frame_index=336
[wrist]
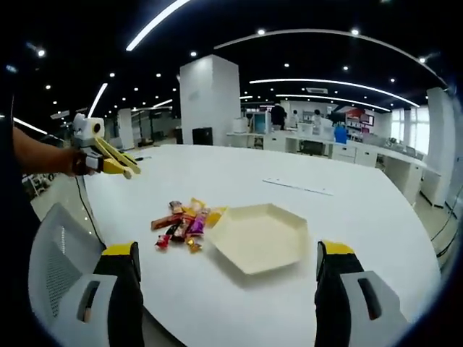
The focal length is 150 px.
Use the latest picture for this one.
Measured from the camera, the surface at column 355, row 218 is 0.32 m away.
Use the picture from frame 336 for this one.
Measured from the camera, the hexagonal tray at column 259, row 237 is 0.31 m away.
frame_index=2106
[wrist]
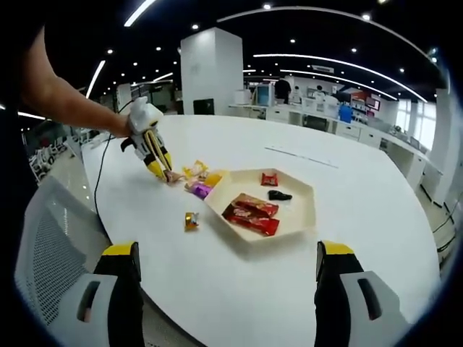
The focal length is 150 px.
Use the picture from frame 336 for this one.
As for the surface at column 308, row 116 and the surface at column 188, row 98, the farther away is the surface at column 308, row 116.
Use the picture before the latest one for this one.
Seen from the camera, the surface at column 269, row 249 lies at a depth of 0.28 m.
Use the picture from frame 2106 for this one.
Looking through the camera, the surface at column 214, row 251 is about 0.21 m away.
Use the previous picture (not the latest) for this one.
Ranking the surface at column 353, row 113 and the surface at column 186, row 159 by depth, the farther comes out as the surface at column 353, row 113.
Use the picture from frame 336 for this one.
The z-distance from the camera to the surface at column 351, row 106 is 4.75 m.
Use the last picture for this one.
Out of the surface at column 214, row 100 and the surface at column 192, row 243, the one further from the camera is the surface at column 214, row 100.
